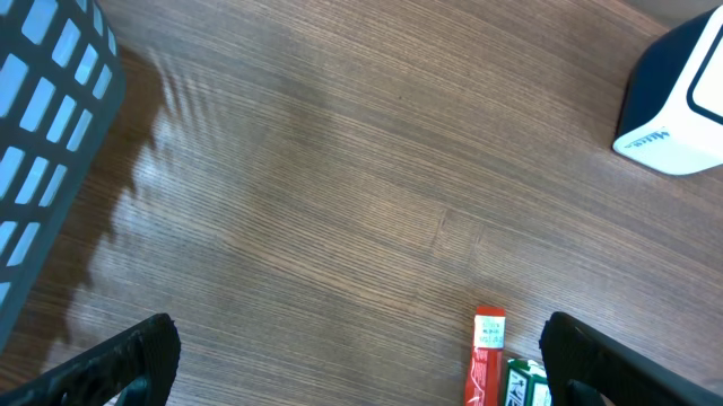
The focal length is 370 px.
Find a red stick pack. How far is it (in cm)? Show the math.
Position in the image: (488, 340)
Edges: (471, 355), (501, 358)
Span in the image = sqrt((501 - 471)^2 + (358 - 355)^2) = 30 px
Actual span: about 2.6 cm
Depth = focal length * actual span / span in the image = 370 * 2.6 / 30 = 32.1 cm
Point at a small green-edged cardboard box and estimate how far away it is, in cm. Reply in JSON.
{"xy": [528, 390], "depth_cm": 27.4}
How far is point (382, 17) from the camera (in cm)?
33.1
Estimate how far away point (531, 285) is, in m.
0.323
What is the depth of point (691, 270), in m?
0.355
